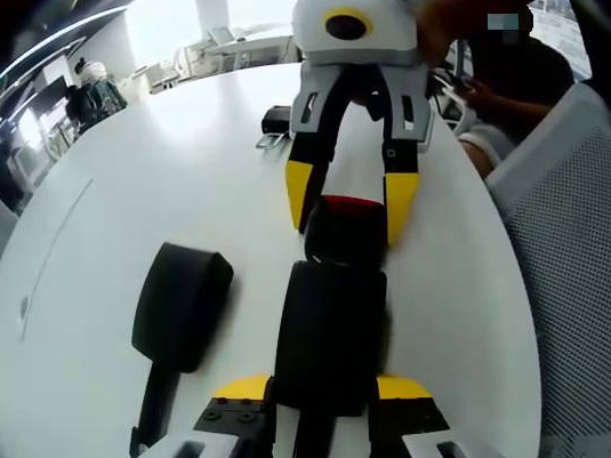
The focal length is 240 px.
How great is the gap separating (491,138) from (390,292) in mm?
705

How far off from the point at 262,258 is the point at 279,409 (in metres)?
0.096

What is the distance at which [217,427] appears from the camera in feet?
0.184

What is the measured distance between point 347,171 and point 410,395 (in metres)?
0.180

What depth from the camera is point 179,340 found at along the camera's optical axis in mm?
108

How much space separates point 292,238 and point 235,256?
0.138 ft

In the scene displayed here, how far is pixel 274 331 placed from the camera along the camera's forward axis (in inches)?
5.07

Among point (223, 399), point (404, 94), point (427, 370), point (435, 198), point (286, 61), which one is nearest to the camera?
point (223, 399)

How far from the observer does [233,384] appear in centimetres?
8.5

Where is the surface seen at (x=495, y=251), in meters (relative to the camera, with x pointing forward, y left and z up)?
(0.147, -0.149, -0.013)

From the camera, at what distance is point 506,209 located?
18.6 centimetres

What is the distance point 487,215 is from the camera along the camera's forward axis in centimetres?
17.0

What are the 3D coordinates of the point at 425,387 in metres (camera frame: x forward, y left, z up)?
(0.099, -0.066, -0.085)

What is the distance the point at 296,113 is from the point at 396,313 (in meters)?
0.153

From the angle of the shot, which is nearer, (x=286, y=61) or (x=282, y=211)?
(x=282, y=211)

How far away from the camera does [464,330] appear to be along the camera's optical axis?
4.56 inches

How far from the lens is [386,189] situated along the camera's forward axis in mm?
142

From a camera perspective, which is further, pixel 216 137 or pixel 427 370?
pixel 216 137

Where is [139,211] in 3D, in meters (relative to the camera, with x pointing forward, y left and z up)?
(0.208, 0.171, 0.023)

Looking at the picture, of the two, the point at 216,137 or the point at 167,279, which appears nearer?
the point at 167,279

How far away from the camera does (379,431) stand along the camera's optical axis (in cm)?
5.5

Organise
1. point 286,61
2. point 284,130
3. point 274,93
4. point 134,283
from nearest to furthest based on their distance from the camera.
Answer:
point 134,283 → point 284,130 → point 274,93 → point 286,61

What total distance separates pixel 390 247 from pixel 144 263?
0.630ft
